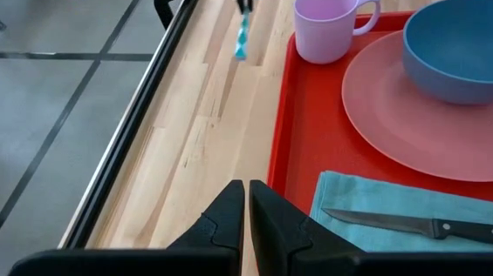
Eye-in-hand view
Q: How much more must the gripper move forward for its fingers to be level with the napkin seen at [352, 192] in meters?
A: 0.200 m.
Q: What lateral correction lines the TCP up with the black-handled knife seen at [437, 229] in meters?
A: Right by 0.212 m.
Q: Does the napkin seen at [352, 192] appear on the left or right relative to the tool tip?
A: Right.
